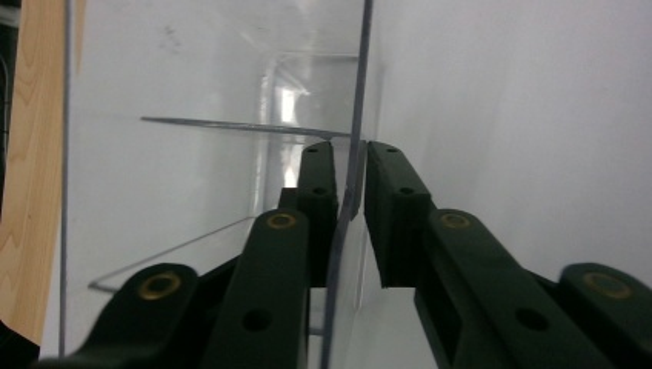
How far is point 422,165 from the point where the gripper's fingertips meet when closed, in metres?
0.056

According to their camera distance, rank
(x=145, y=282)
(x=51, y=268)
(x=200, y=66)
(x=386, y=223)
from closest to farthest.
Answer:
(x=145, y=282)
(x=386, y=223)
(x=200, y=66)
(x=51, y=268)

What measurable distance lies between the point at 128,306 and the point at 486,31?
158 mm

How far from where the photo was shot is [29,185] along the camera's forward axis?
0.275 meters

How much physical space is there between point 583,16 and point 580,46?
0.038 feet

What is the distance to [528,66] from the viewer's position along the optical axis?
0.137 m

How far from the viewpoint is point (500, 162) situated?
0.143 meters

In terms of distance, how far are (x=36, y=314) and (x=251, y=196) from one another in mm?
249

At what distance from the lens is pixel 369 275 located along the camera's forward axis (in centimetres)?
16.6

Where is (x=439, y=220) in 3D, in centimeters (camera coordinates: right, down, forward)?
(2.6, 0.8, 7.5)

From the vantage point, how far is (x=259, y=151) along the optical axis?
0.189 m

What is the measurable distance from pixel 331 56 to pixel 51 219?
259 millimetres

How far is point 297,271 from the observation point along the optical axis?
0.061 m

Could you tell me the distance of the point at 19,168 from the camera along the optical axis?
280 millimetres

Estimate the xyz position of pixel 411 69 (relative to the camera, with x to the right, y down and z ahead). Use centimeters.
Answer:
(4.0, -5.2, 15.2)

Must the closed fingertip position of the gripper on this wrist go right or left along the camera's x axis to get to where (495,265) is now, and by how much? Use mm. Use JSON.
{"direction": "right", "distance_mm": 21}

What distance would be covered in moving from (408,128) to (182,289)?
0.123 m

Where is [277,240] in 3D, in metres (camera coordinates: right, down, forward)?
(-0.010, 0.012, 0.070)

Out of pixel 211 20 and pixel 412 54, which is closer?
pixel 412 54

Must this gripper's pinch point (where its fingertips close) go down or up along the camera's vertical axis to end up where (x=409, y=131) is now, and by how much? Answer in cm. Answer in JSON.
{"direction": "up", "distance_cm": 3.1}

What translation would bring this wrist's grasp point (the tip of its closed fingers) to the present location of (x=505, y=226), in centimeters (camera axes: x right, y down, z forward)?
(6.8, 1.2, 3.1)

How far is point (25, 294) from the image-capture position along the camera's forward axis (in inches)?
11.32

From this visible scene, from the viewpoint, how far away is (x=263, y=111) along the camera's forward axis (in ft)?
0.598

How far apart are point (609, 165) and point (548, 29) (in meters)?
0.059

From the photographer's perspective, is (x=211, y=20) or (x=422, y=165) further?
(x=211, y=20)

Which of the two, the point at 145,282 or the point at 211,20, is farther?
the point at 211,20

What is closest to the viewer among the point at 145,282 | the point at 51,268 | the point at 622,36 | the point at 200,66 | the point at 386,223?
the point at 145,282
